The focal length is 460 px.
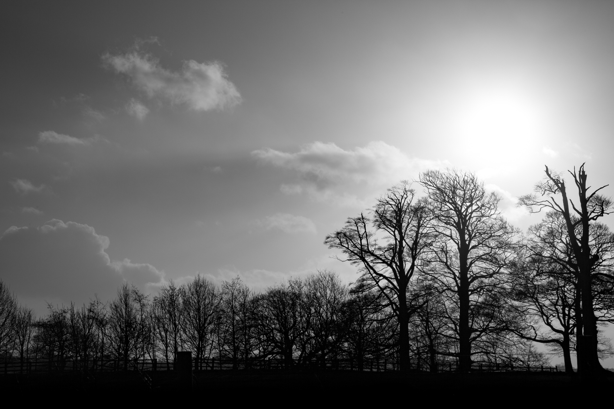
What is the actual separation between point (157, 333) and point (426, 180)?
4210 cm

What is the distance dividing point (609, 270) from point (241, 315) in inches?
1552

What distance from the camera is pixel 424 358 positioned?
2844cm

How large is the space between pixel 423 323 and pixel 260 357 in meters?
24.4

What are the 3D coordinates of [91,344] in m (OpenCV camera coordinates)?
(-22.85, 14.88, 48.81)

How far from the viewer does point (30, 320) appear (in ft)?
220

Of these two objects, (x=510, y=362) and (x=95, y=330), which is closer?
(x=510, y=362)

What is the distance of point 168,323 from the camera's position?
189 feet

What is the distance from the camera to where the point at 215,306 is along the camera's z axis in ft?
185

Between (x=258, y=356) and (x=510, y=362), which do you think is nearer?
(x=510, y=362)

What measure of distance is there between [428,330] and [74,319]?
36679 millimetres

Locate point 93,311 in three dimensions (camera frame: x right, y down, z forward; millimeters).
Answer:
(-22795, 11372, 49062)

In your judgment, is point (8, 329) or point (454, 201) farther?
point (8, 329)

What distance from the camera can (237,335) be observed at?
171 feet

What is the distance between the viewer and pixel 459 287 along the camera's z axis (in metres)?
27.7

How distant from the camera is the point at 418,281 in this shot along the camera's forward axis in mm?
28328

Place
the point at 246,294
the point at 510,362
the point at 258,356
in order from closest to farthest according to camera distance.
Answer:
the point at 510,362 < the point at 258,356 < the point at 246,294

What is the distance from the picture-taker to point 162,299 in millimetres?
57844

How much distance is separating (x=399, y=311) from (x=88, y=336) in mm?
33754

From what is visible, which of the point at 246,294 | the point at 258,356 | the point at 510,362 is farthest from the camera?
the point at 246,294

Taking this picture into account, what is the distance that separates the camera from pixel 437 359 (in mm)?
28766

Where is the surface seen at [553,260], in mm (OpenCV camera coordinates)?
(13462, 3070, 25172)

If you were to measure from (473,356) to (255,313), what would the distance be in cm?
2985
